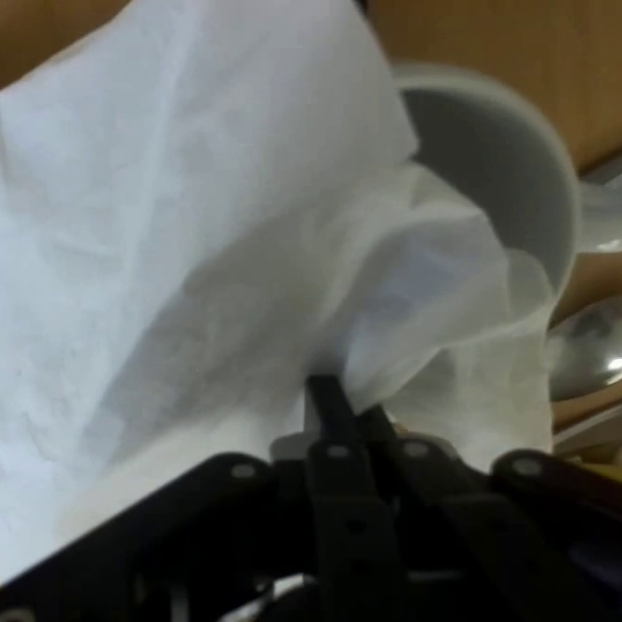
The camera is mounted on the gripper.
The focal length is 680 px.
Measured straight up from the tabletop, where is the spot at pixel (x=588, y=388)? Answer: 0.0 inches
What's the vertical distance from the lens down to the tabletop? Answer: 9.7 inches
